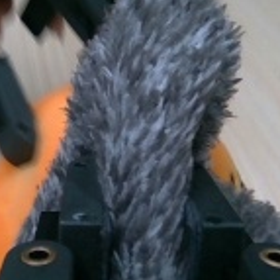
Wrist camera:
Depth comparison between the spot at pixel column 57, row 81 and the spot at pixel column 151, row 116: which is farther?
Of the spot at pixel column 57, row 81 and the spot at pixel column 151, row 116, the one sitting further away is the spot at pixel column 57, row 81.

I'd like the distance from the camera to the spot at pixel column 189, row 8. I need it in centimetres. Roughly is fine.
The depth at the spot at pixel column 189, row 8 is 9cm.

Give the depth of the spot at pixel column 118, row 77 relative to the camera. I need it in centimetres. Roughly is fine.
The spot at pixel column 118, row 77 lies at roughly 9cm from the camera.

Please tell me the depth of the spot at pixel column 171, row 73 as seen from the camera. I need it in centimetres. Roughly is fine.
The estimated depth of the spot at pixel column 171, row 73 from the camera is 8cm.

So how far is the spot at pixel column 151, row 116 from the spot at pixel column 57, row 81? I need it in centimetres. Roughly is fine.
The direct distance between the spot at pixel column 151, row 116 and the spot at pixel column 57, row 81 works out to 29cm.

